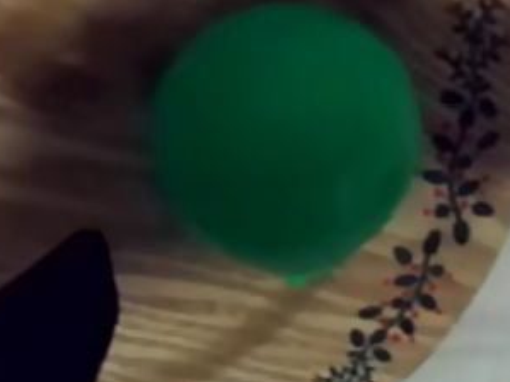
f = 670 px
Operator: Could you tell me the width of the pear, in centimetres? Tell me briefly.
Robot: Roughly 6.0 cm.
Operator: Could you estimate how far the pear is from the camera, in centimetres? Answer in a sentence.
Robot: The depth is 13.6 cm.
